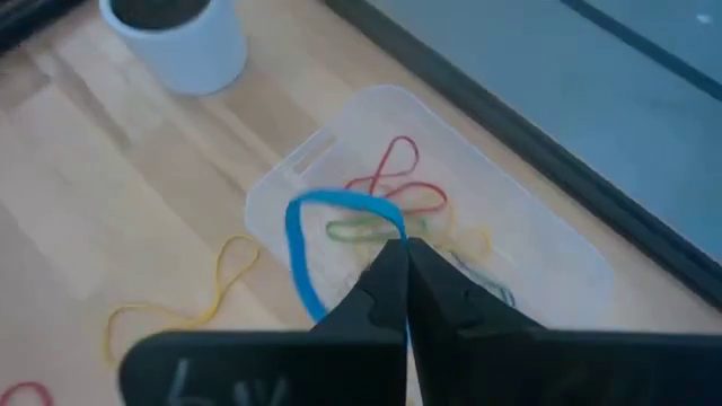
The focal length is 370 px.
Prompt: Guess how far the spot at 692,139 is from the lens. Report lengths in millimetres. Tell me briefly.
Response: Around 334 mm.

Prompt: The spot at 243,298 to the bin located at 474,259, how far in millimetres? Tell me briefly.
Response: Best guess: 184 mm.

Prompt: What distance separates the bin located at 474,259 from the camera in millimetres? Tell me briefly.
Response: Roughly 294 mm.

